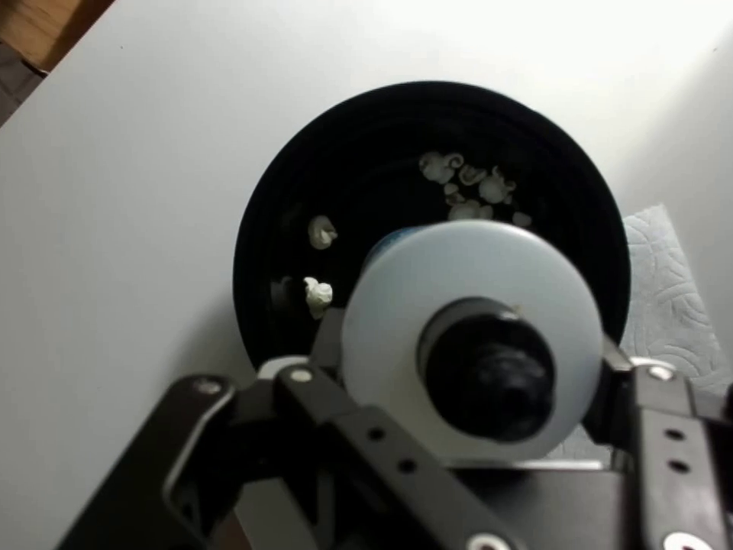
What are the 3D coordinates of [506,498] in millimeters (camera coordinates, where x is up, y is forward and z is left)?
(-35, 89, -22)

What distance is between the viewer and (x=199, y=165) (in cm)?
31.9

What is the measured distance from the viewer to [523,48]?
0.300m

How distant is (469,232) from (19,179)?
0.308 meters

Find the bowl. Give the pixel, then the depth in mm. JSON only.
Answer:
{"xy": [350, 144], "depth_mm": 276}

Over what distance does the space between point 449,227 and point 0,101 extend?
4.252 feet

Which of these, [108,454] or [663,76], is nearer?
[663,76]

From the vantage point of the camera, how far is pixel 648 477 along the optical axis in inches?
3.35

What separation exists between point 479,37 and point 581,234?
0.120m

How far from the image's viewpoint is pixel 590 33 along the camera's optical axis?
0.297 meters

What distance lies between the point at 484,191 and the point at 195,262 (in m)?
0.168

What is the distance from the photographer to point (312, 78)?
31.0 centimetres

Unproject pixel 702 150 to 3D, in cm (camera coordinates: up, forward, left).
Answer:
(6.5, 29.9, -17.4)

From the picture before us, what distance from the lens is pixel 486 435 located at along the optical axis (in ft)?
0.344

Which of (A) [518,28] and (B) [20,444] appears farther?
(B) [20,444]

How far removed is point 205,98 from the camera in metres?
0.315

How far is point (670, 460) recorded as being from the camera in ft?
0.297

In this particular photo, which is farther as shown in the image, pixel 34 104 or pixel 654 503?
pixel 34 104
